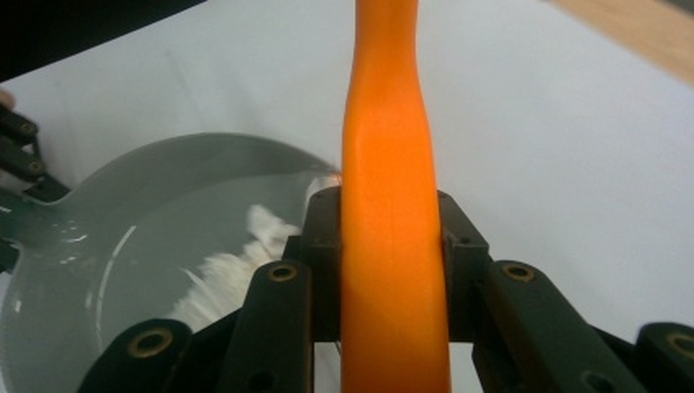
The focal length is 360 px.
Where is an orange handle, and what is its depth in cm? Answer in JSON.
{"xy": [393, 333], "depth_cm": 7.2}
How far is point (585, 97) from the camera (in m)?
0.245
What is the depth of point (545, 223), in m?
0.205
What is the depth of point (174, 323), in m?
0.061
